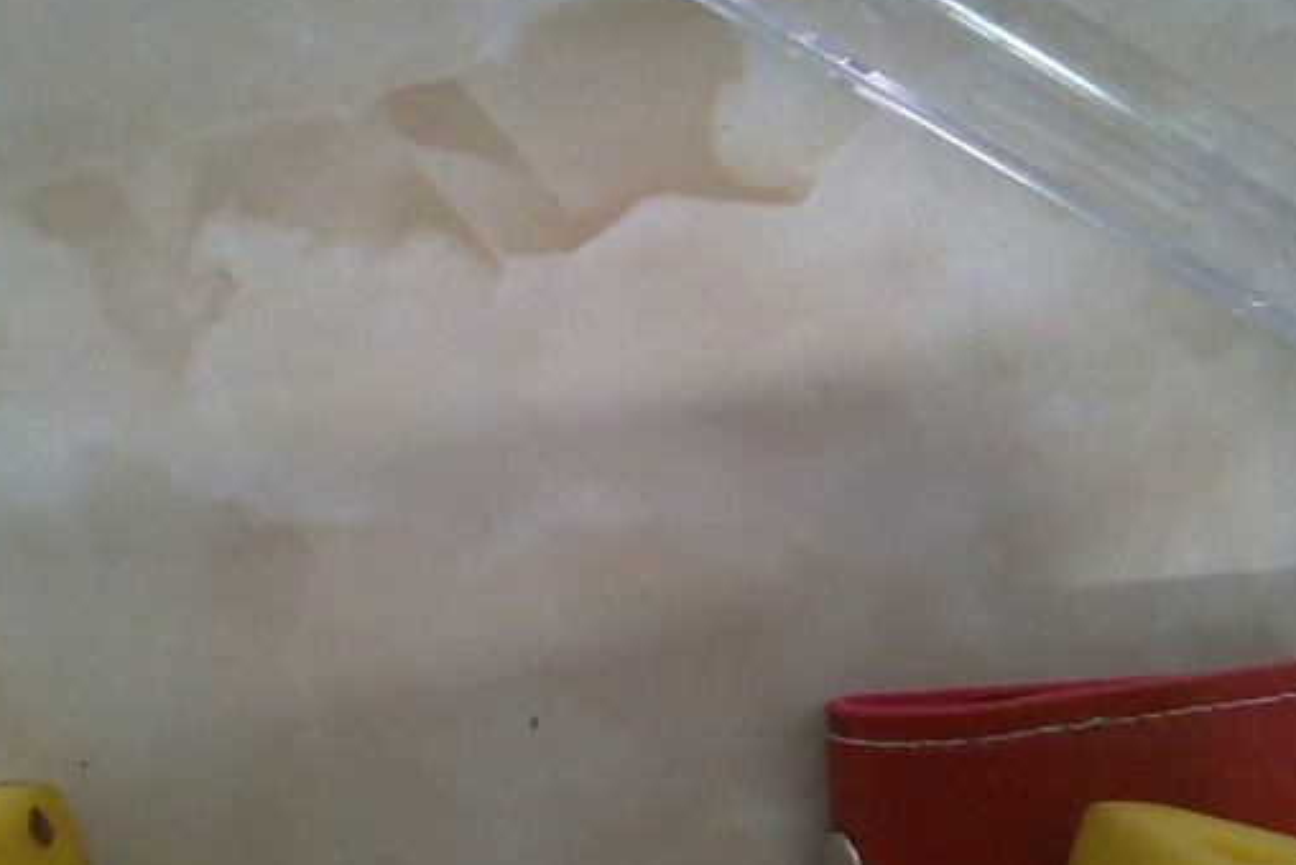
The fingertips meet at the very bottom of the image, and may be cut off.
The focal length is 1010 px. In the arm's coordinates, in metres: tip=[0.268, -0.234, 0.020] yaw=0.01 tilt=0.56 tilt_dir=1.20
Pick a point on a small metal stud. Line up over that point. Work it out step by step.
Small metal stud: at (845, 863)
Going straight down, the gripper lands at: (550, 819)
Gap right in the image ≈ 0.029 m
Gap up in the image ≈ -0.004 m
Image right, in the arm's axes = (cos(yaw), sin(yaw)) = (cos(0.01), sin(0.01)) = (1.000, 0.010)
Image up, in the arm's axes = (-sin(yaw), cos(yaw)) = (-0.010, 1.000)
Move = gap right · image right + gap up · image up = 0.029 · (1.000, 0.010) + (-0.004) · (-0.010, 1.000) = (0.029, -0.004) m
Goal = tip + move = (0.268, -0.234) + (0.029, -0.004) = (0.297, -0.238) m
Distance to move = √(0.029² + (-0.004)²) = 0.029 m
Lined up before the move (within 0.02 m)? 0.029 ≥ 0.02, so no
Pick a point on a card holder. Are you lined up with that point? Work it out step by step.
Card holder: at (988, 856)
Going straight down, the gripper lands at: (550, 819)
Gap right in the image ≈ 0.041 m
Gap up in the image ≈ -0.002 m
Image right, in the arm's axes = (cos(yaw), sin(yaw)) = (cos(0.01), sin(0.01)) = (1.000, 0.010)
Image up, in the arm's axes = (-sin(yaw), cos(yaw)) = (-0.010, 1.000)
Move = gap right · image right + gap up · image up = 0.041 · (1.000, 0.010) + (-0.002) · (-0.010, 1.000) = (0.041, -0.002) m
Goal = tip + move = (0.268, -0.234) + (0.041, -0.002) = (0.309, -0.236) m
Distance to move = √(0.041² + (-0.002)²) = 0.041 m
Lined up (within 0.02 m)? 0.041 ≥ 0.02, so no
